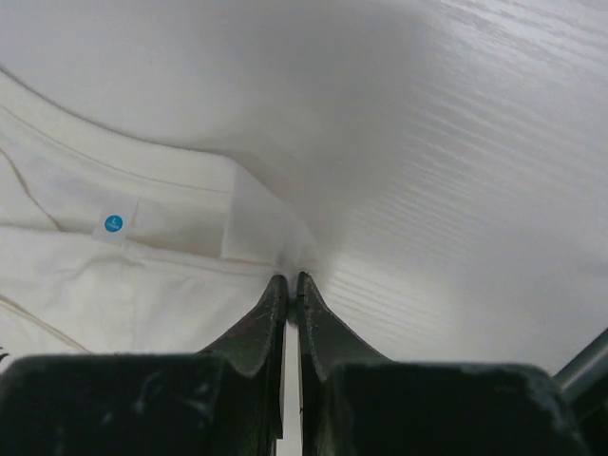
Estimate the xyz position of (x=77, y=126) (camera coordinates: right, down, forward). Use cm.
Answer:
(-10.5, -4.8, 17.1)

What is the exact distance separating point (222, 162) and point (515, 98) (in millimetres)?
117

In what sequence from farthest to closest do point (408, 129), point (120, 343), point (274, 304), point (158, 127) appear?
point (120, 343) > point (158, 127) > point (408, 129) > point (274, 304)

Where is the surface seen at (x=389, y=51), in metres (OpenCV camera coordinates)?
(0.031, -0.065, 0.133)

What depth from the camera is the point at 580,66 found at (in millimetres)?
123

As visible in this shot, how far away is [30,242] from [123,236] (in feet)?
0.189

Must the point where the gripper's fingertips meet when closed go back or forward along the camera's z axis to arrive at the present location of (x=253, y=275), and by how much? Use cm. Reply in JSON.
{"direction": "forward", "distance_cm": 3.3}

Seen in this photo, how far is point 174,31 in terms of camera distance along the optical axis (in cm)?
14.7

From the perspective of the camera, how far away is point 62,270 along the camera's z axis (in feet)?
0.681

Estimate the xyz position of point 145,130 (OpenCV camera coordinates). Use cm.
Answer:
(-7.2, -4.6, 16.8)

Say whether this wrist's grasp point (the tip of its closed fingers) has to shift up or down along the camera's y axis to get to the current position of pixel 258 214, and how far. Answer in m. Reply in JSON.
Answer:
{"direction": "up", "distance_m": 0.028}

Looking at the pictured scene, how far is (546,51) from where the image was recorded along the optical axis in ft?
0.404

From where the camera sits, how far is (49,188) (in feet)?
0.614

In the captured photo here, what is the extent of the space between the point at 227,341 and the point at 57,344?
216mm

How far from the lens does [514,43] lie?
0.124 m

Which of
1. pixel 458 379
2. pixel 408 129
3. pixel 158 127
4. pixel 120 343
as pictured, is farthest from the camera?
pixel 120 343

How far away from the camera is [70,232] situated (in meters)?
0.196

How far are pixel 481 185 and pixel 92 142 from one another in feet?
0.566

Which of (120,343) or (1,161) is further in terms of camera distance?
(120,343)

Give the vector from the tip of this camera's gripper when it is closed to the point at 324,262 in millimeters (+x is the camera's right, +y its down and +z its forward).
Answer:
(13, -5, 28)

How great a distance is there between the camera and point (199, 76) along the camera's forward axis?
15.3 cm

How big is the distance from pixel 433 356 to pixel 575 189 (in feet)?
0.331

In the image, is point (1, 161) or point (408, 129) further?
point (1, 161)

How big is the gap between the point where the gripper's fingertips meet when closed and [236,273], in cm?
4.6

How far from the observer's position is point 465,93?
0.439 feet

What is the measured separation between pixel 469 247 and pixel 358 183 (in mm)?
55
